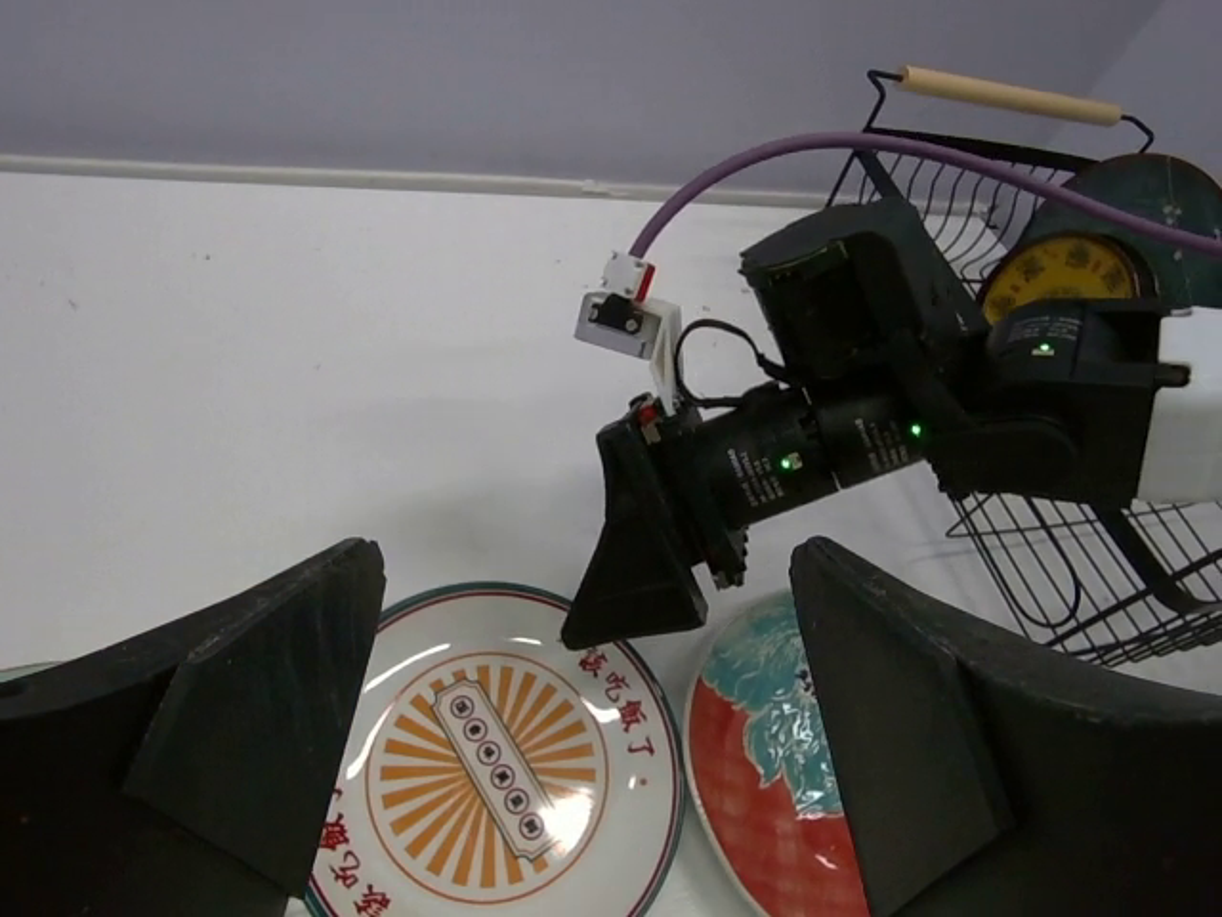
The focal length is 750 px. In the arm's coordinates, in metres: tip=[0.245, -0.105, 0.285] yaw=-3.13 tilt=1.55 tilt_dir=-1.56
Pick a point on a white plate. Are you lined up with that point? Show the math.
White plate: pixel (510, 772)
Spot straight below the gripper: (461, 841)
Offset right in the image ~ 0.021 m
Offset up in the image ~ 0.034 m
Image right, in the arm's axes = (cos(yaw), sin(yaw)) = (cos(-3.13), sin(-3.13)) = (-1.000, -0.012)
Image up, in the arm's axes = (-sin(yaw), cos(yaw)) = (0.012, -1.000)
Move = offset right * image right + offset up * image up = 0.021 * (-1.000, -0.012) + 0.034 * (0.012, -1.000) = (-0.021, -0.034) m
New position = tip + move = (0.245, -0.105) + (-0.021, -0.034) = (0.224, -0.139) m
Length of the move = sqrt((-0.021)**2 + (-0.034)**2) = 0.040 m
Lined up (within 0.02 m)? 0.040 >= 0.02, so no
